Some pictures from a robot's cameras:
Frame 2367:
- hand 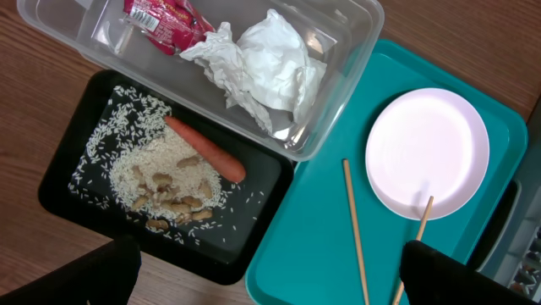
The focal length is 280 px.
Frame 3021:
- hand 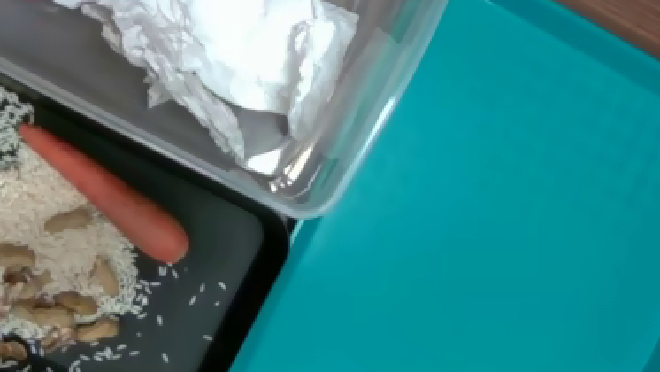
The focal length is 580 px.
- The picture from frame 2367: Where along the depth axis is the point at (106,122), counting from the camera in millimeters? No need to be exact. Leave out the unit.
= 356
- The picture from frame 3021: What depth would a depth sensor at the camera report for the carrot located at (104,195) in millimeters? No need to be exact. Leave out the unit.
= 338
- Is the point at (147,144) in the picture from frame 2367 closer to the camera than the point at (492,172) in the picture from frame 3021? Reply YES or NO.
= YES.
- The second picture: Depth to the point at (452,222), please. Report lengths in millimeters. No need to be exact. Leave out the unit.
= 415
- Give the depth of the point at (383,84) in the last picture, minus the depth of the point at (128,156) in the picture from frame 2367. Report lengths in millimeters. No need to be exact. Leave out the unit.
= -61
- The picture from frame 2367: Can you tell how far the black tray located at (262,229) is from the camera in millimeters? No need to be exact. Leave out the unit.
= 380
